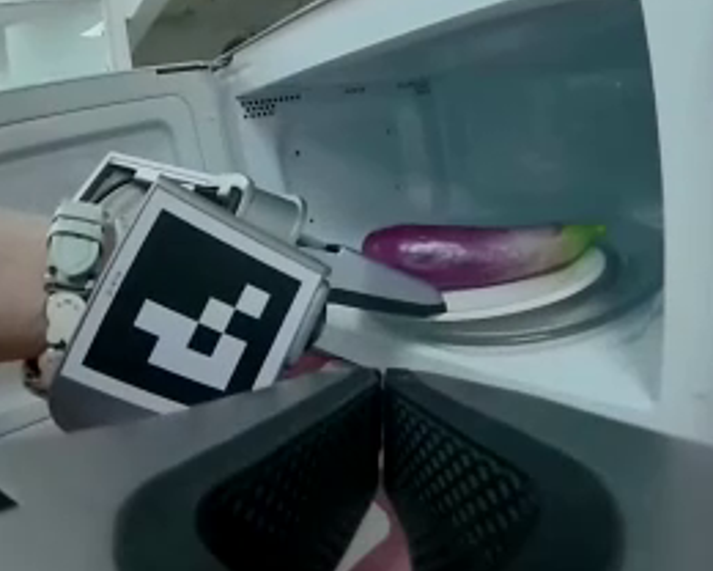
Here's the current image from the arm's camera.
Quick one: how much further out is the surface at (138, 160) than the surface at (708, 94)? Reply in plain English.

The depth of the surface at (138, 160) exceeds that of the surface at (708, 94) by 0.09 m.

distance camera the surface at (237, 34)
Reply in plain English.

From the viewpoint of this photo, the surface at (237, 34) is 4.58 m away.

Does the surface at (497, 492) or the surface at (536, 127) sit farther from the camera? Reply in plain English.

Out of the surface at (497, 492) and the surface at (536, 127), the one further from the camera is the surface at (536, 127).

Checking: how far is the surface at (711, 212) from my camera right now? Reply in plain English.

From the viewpoint of this photo, the surface at (711, 212) is 0.11 m away.

